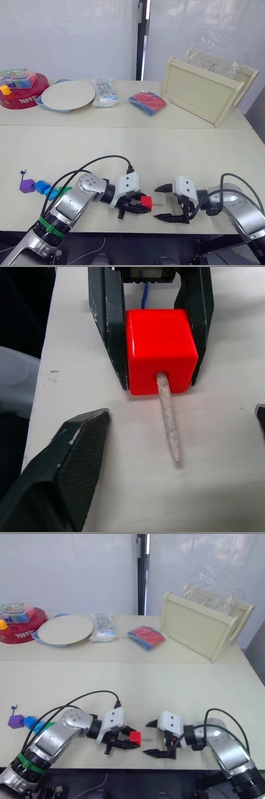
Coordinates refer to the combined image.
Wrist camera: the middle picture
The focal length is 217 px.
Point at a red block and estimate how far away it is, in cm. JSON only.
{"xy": [160, 350], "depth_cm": 9.2}
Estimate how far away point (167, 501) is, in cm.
8.7
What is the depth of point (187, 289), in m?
0.10
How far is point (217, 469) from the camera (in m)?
0.09
